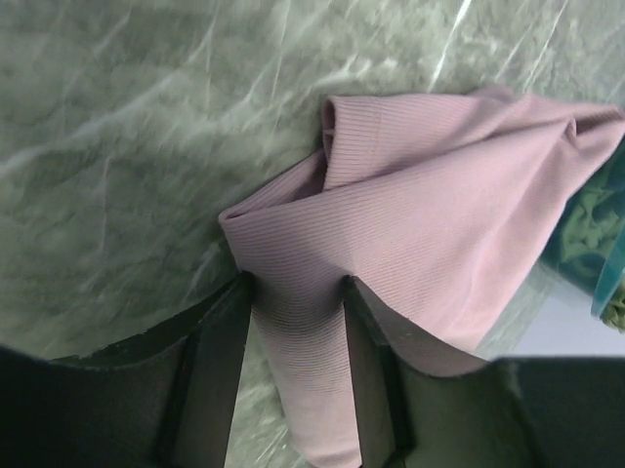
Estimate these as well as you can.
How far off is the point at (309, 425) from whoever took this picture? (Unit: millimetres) 197 mm
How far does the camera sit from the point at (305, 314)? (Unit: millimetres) 152 mm
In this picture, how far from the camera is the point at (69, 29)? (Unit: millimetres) 82 mm
